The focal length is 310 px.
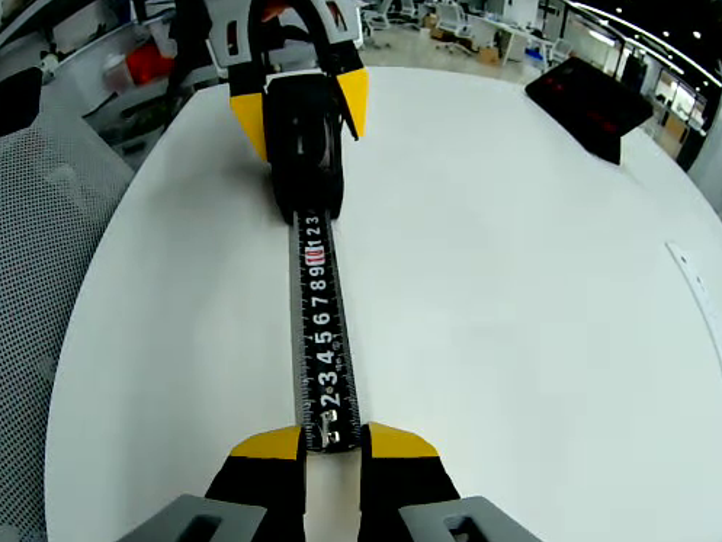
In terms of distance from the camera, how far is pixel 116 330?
144mm

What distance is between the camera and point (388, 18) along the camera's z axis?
3585 mm

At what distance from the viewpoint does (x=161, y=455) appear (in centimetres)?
10.6

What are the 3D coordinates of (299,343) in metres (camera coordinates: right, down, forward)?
(-0.028, 0.034, 0.140)

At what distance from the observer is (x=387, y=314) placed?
6.33 inches

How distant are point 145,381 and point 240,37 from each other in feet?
0.710

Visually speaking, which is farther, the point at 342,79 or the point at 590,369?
the point at 342,79

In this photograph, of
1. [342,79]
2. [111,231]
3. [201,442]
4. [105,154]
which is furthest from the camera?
[105,154]

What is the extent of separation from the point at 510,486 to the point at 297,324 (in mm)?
136

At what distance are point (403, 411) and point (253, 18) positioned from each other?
0.248m

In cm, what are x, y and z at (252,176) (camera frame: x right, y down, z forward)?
(-8.9, -7.9, 23.5)

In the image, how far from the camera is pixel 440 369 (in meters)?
0.143

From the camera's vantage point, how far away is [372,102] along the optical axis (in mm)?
326

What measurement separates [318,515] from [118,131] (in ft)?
5.930

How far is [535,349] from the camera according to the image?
0.490ft

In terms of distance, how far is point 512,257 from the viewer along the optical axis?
0.188 meters

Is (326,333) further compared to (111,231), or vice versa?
(111,231)

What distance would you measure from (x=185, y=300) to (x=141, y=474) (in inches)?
4.15

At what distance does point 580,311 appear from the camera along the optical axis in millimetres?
164

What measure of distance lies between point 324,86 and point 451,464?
0.222 m

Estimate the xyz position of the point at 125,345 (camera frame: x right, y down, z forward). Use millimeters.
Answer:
(-138, 44, 139)

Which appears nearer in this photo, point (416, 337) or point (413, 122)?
point (416, 337)

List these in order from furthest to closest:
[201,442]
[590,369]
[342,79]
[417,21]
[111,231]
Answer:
[417,21] → [111,231] → [342,79] → [590,369] → [201,442]
